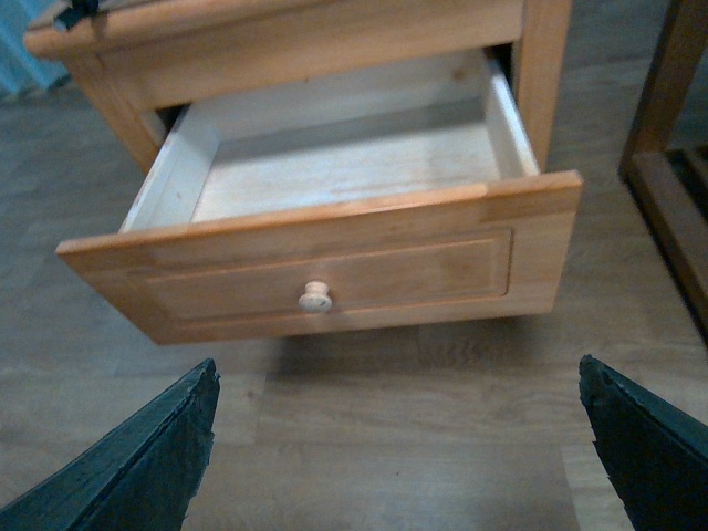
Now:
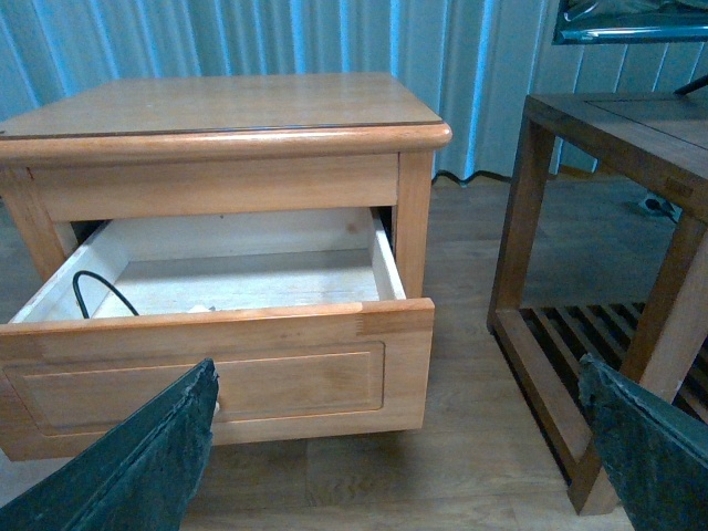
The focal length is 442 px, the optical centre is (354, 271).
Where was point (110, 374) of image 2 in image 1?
[221, 275]
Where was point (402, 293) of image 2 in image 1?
[529, 161]
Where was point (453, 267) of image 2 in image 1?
[576, 102]
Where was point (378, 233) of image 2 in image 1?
[496, 81]
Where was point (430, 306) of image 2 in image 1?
[574, 183]
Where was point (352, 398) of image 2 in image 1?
[472, 286]
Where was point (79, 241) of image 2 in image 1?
[166, 128]
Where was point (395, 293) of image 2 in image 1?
[522, 162]
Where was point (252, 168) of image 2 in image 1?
[335, 16]
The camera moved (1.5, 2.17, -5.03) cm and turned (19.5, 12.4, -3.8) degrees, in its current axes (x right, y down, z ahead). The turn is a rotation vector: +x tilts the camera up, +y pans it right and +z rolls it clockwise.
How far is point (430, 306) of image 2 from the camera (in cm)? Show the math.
Match in image 1: (574, 183)
Lens distortion: small
With the camera's turn undone = (574, 183) rotated by (-19.5, -12.4, 3.8) degrees = (464, 347)
Parallax in y = 347 - 306 = 41 px
Pixels from centre = 347 - 271 = 76 px
Depth = (focal length * move down - pixels from centre * move ahead) / parallax = (442 * 2.17 - 76 * (-5.03)) / 41 = (959.14 - (-382.28)) / 41 = 1341.42 / 41 = 32.7 cm
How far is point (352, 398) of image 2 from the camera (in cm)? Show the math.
Match in image 1: (472, 286)
Lens distortion: small
With the camera's turn undone = (472, 286) rotated by (-19.5, -12.4, 3.8) degrees = (371, 447)
Parallax in y = 447 - 398 = 49 px
Pixels from centre = 447 - 271 = 176 px
Depth = (focal length * move down - pixels from centre * move ahead) / parallax = (442 * 2.17 - 176 * (-5.03)) / 49 = (959.14 - (-885.28)) / 49 = 1844.42 / 49 = 37.6 cm
